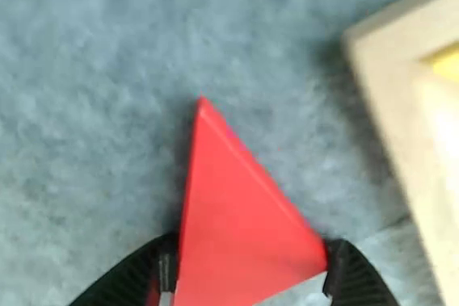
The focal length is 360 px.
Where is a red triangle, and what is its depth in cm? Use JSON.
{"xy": [247, 245], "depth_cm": 10.4}
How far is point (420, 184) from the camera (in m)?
0.089
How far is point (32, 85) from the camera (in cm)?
8.6
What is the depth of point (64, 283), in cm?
13.5
